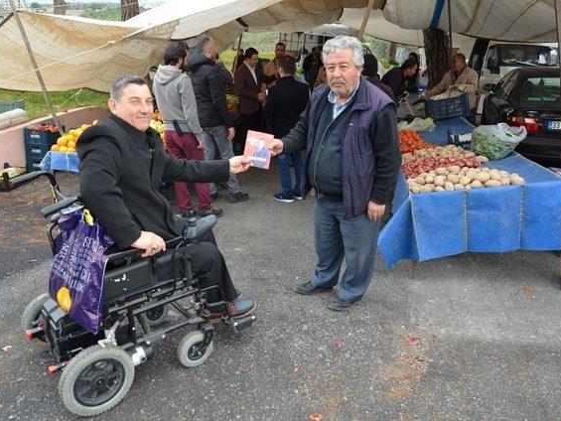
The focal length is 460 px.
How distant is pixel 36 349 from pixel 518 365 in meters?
3.30

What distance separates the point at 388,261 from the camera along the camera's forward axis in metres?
3.93

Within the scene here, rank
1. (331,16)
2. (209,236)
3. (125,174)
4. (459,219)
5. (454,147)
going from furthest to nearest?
(331,16) > (454,147) > (459,219) > (209,236) > (125,174)

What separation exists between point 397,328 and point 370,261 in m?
0.54

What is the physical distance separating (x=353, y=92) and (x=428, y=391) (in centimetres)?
194

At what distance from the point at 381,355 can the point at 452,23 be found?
6.57 m

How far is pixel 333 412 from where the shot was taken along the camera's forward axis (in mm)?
2712

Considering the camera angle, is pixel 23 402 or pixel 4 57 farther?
pixel 4 57

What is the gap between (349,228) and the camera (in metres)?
3.34

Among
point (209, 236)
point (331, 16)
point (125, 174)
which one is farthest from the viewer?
point (331, 16)

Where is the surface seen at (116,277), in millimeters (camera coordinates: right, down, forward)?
(-895, 366, 2504)

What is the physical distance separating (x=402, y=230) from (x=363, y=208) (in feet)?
3.18

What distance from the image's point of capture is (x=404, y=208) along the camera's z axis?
3968 millimetres

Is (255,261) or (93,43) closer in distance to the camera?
(255,261)

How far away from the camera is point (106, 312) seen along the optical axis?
8.26 ft

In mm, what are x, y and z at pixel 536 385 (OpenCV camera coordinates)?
(1605, 1099, 2958)

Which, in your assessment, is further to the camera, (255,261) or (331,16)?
(331,16)

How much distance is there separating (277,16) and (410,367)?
6.97m

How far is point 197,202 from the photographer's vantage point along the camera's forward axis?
20.8ft

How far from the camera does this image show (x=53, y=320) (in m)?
2.58

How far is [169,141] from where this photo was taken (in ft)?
18.3

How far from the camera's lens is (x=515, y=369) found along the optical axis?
3101mm

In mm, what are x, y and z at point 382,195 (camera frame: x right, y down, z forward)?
(692, -104, 3162)
